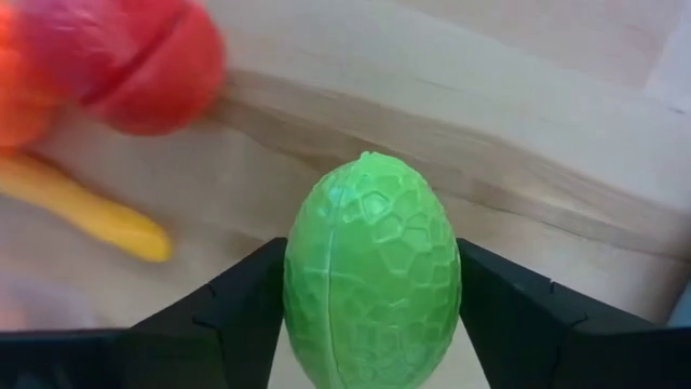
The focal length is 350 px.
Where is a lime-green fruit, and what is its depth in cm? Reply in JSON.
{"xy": [373, 290], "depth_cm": 7.7}
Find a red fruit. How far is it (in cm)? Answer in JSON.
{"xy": [131, 53], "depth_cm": 7.6}
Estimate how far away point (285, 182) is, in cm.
12.2
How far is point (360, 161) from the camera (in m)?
0.088
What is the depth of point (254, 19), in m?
0.113
